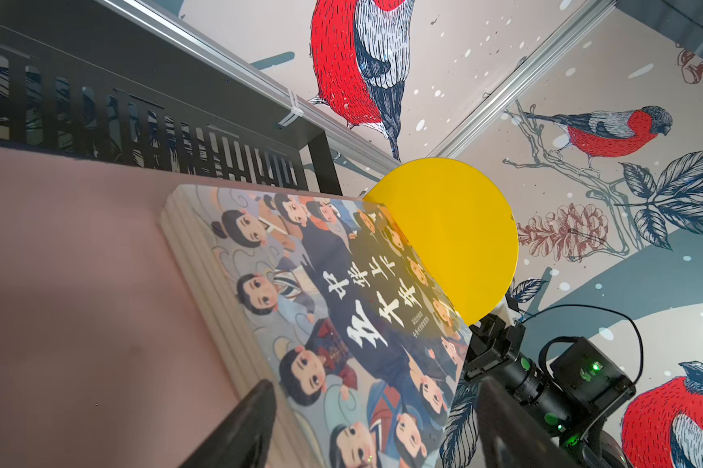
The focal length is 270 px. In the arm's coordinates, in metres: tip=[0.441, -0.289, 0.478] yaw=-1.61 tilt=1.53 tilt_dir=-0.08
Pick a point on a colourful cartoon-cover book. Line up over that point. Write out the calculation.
Colourful cartoon-cover book: pixel (344, 314)
Going straight down, the gripper lands at: (315, 432)
Gap right in the image ≈ 0.007 m
Gap up in the image ≈ 0.059 m
Image right, in the arm's axes = (cos(yaw), sin(yaw)) = (cos(-1.61), sin(-1.61)) = (-0.039, -0.999)
Image up, in the arm's axes = (-sin(yaw), cos(yaw)) = (0.999, -0.039)
Move = gap right × image right + gap up × image up = 0.007 × (-0.039, -0.999) + 0.059 × (0.999, -0.039) = (0.059, -0.009) m
Target = tip + move = (0.441, -0.289) + (0.059, -0.009) = (0.500, -0.298) m
Length of the move = √(0.059² + (-0.009)²) = 0.060 m
Lined up to begin with (within 0.02 m)? 0.060 ≥ 0.02, so no
